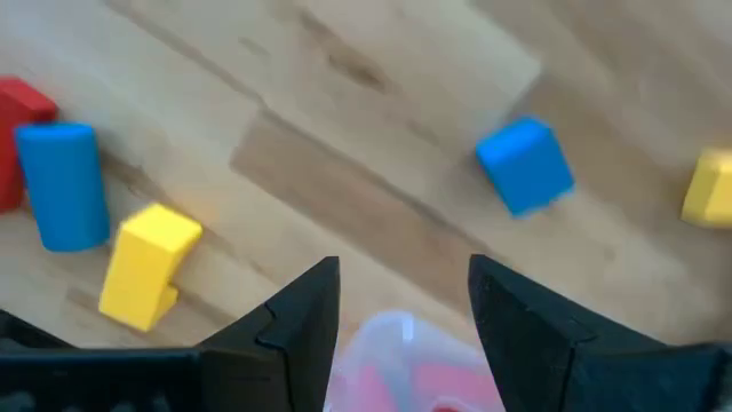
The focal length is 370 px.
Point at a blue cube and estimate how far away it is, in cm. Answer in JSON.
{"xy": [525, 164], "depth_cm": 15.7}
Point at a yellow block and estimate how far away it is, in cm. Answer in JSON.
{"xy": [144, 263], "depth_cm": 18.9}
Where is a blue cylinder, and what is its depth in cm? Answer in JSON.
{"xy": [63, 182], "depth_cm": 18.0}
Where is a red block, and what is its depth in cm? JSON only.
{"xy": [17, 115], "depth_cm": 18.0}
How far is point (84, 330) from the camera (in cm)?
24.9
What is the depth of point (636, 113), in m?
0.18
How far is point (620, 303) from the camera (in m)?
0.21
